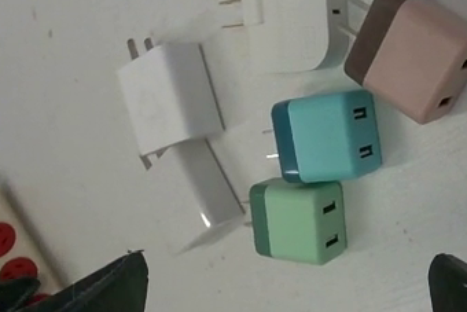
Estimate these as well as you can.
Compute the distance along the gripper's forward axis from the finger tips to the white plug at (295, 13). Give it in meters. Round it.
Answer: 0.15 m
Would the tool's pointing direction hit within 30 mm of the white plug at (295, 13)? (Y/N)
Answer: Y
